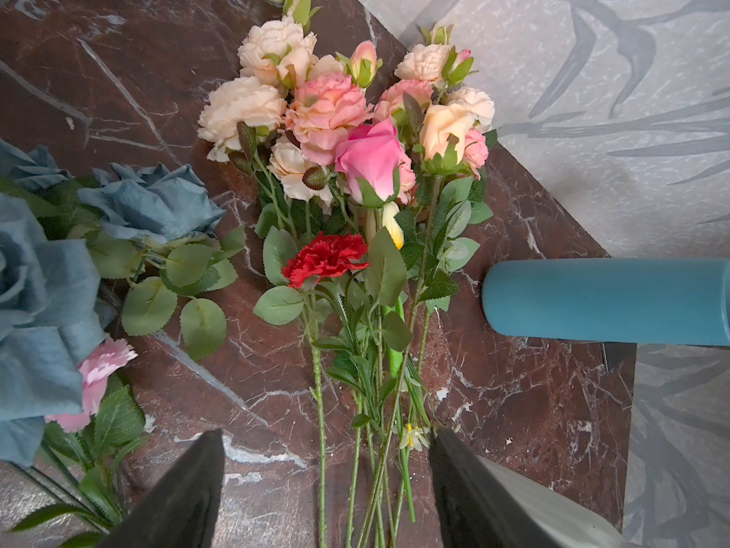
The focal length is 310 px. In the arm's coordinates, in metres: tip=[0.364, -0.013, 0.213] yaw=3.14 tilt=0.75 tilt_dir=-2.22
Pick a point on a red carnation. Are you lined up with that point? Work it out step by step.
Red carnation: pixel (325, 257)
Spot straight below the gripper: (215, 356)
Error right in the image ≈ 0.063 m
Error up in the image ≈ 0.074 m
Image right, in the arm's axes = (cos(yaw), sin(yaw)) = (cos(3.14), sin(3.14)) = (-1.000, 0.002)
Image up, in the arm's axes = (-sin(yaw), cos(yaw)) = (-0.002, -1.000)
Move = error right · image right + error up · image up = 0.063 · (-1.000, 0.002) + 0.074 · (-0.002, -1.000) = (-0.063, -0.074) m
Target = tip + move = (0.364, -0.013) + (-0.063, -0.074) = (0.301, -0.087) m
Length of the move = √((-0.063)² + (-0.074)²) = 0.097 m
Lined up (within 0.02 m)? 0.097 ≥ 0.02, so no
